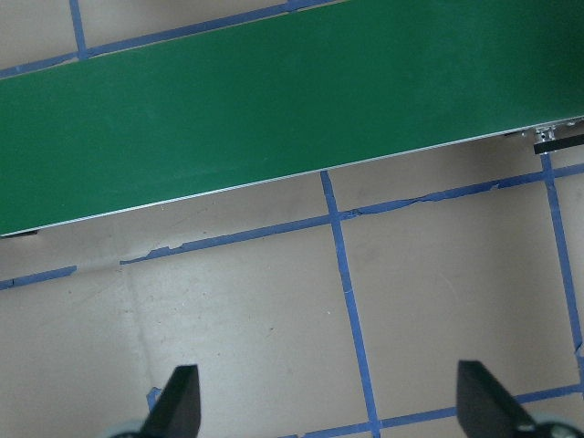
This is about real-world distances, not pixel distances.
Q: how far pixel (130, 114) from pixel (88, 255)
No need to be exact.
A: 18 cm.
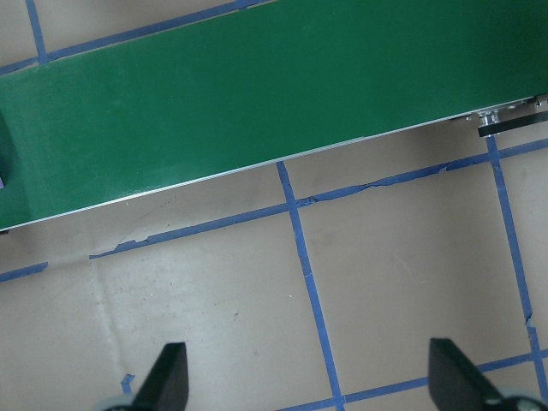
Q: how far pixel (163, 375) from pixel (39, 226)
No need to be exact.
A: 44 cm.
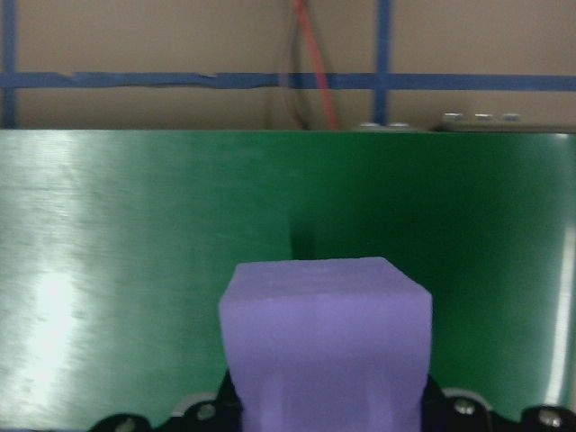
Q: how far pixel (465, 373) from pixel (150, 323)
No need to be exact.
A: 16 cm.
